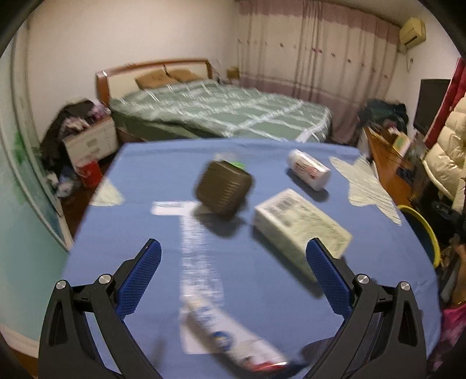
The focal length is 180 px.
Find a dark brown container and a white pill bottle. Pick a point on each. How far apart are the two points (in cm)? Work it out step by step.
Dark brown container: pixel (224, 189), depth ≈ 22.4 cm
White pill bottle: pixel (309, 173), depth ≈ 29.7 cm
Offset across the image ≈ 15.0 cm
Depth offset = 29.7 − 22.4 = 7.3 cm
Total distance = √(offset across the image² + depth offset²) = √(15.0² + 7.3²) = 16.7 cm
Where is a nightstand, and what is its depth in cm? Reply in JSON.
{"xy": [87, 143], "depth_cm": 127.8}
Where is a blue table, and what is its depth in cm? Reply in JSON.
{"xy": [146, 181], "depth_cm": 28.9}
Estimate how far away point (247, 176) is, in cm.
22.0
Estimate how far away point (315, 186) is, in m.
0.290
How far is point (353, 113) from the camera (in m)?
2.148
